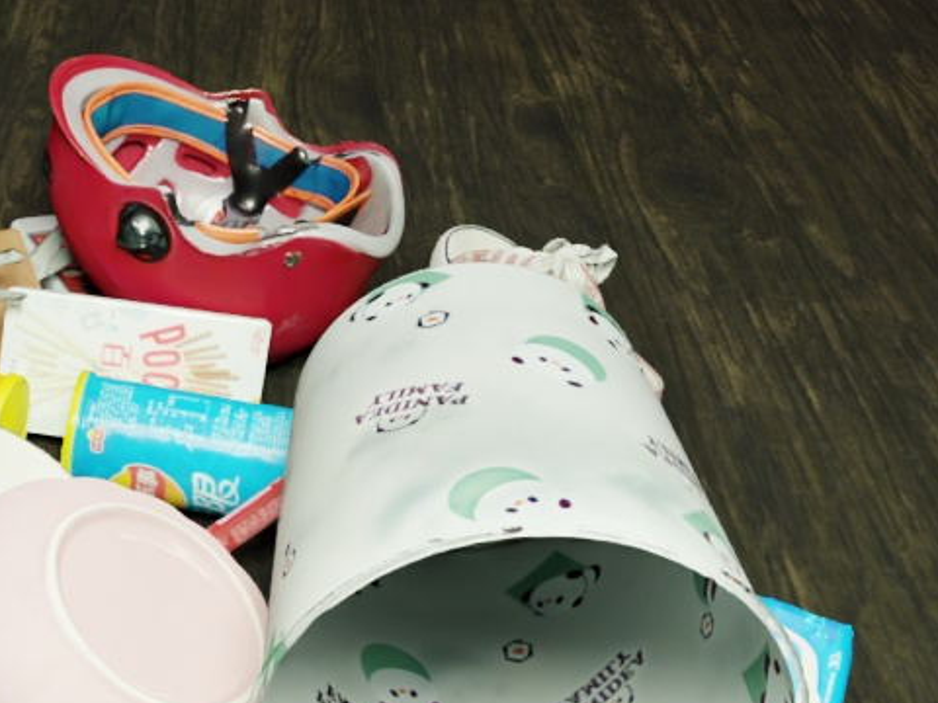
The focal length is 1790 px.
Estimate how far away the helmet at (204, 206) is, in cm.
115.6
